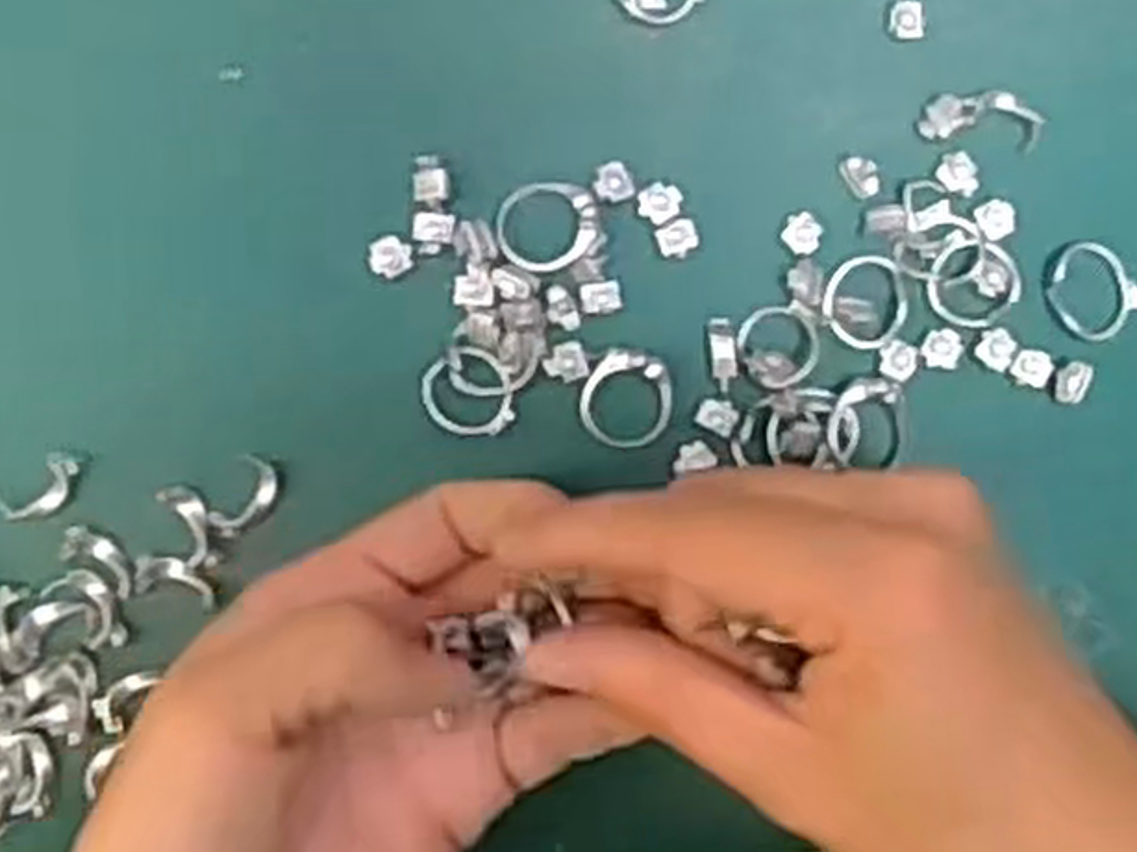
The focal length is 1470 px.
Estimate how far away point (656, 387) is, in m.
0.337
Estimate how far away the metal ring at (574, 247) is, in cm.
33.6
